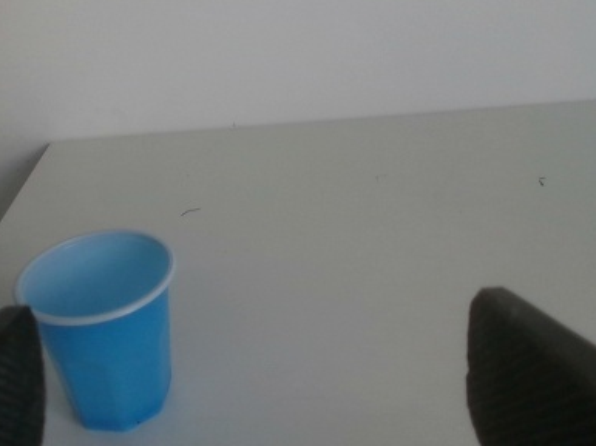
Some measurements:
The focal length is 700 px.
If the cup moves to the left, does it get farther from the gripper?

yes

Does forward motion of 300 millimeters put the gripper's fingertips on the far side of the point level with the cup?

yes

